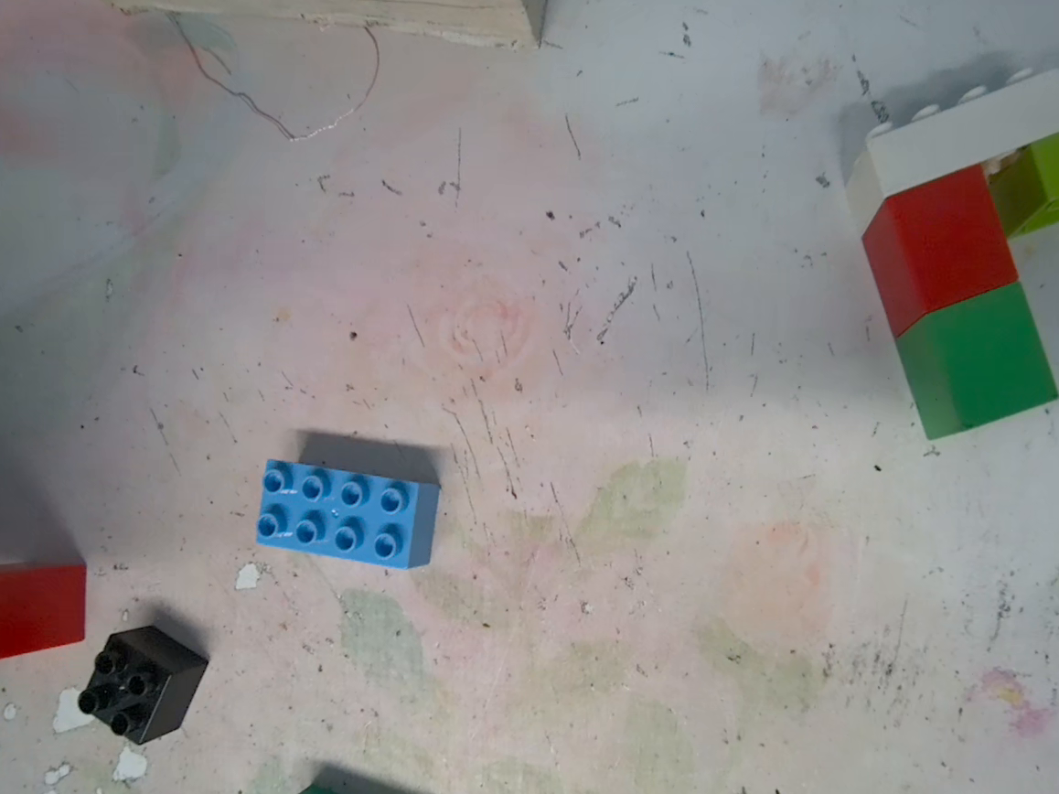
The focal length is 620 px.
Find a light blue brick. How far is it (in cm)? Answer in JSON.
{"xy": [361, 518], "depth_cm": 24.1}
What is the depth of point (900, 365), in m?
0.238
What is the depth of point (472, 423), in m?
0.257
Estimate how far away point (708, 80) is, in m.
0.250
